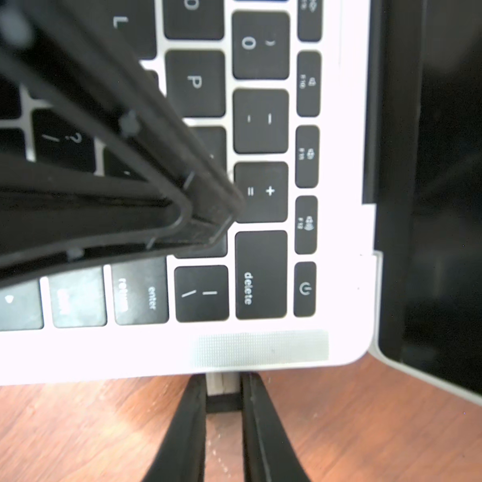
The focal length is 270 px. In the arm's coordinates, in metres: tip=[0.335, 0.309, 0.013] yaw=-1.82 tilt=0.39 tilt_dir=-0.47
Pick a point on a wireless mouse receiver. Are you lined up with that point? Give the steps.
Wireless mouse receiver: pixel (222, 394)
Where the gripper would land: (233, 392)
Offset right in the image ~ -0.004 m
Offset up in the image ~ 0.001 m
Image right, in the arm's axes = (cos(yaw), sin(yaw)) = (cos(-1.82), sin(-1.82)) = (-0.247, -0.969)
Image up, in the arm's axes = (-sin(yaw), cos(yaw)) = (0.969, -0.247)
Move = offset right * image right + offset up * image up = -0.004 * (-0.247, -0.969) + 0.001 * (0.969, -0.247) = (0.002, 0.004) m
Target = tip + move = (0.335, 0.309) + (0.002, 0.004) = (0.337, 0.313) m
Length of the move = sqrt(0.002**2 + 0.004**2) = 0.004 m
Lined up (within 0.02 m)? 0.004 < 0.02, so yes
